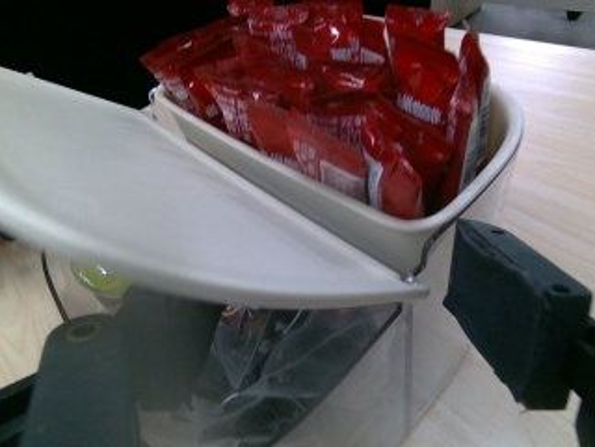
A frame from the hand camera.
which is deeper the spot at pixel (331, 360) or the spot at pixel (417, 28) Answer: spot at pixel (417, 28)
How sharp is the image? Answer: Slightly soft and grainy.
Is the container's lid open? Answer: Yes, the cream lid is open.
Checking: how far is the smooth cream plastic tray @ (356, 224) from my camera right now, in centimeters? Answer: 10.9
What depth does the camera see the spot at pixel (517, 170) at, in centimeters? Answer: 29.2
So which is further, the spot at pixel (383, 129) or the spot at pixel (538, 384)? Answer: spot at pixel (383, 129)
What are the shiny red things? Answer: They are small sealed packets with pale printing on them.
